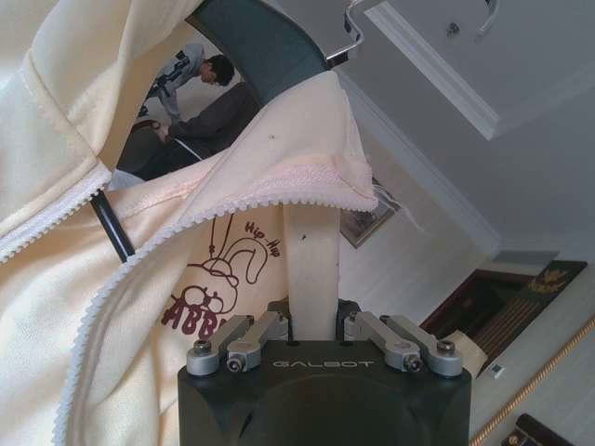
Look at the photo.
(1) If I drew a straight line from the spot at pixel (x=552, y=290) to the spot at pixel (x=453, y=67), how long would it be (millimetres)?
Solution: 1670mm
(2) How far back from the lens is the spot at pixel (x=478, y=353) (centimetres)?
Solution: 213.3cm
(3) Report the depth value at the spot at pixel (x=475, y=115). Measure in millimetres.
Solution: 2614mm
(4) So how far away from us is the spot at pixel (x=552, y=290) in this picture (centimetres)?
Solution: 240.1cm
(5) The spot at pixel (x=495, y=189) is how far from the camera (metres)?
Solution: 3.030m
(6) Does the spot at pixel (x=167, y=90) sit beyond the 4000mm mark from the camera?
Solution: no
